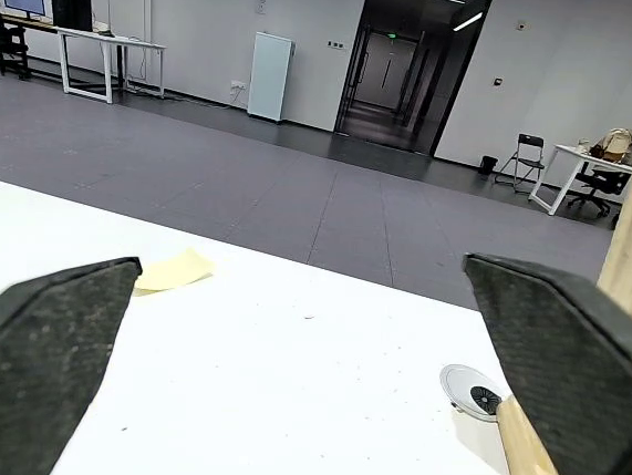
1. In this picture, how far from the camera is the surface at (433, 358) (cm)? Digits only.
33.5
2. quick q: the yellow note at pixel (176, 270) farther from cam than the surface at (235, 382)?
Yes
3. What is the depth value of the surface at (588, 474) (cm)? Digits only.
5.4
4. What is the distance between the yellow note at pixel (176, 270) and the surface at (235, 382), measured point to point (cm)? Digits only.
16.7
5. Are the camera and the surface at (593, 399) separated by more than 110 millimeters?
No
